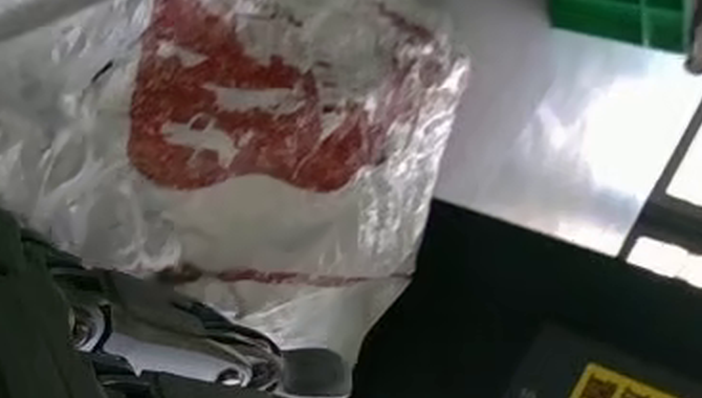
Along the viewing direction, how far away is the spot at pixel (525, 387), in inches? 13.3 in.
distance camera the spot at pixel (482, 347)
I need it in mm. 354 mm.
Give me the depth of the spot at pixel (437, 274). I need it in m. 0.383 m.
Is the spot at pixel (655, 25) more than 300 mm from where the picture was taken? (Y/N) Y.
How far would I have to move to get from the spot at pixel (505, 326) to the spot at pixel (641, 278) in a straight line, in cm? 6.3 cm.
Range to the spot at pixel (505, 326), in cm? 35.6 cm.
